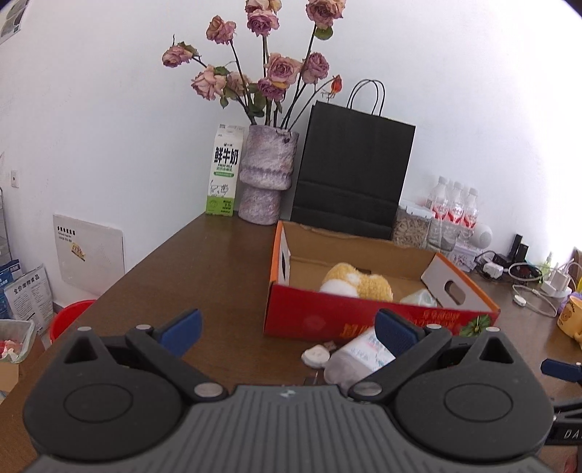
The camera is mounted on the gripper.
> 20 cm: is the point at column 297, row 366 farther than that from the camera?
yep
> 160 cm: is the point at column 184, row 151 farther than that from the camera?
nope
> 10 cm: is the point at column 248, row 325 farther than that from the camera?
yep
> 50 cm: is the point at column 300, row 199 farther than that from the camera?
yep
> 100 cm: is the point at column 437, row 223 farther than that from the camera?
nope
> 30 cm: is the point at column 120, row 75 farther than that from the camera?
yep
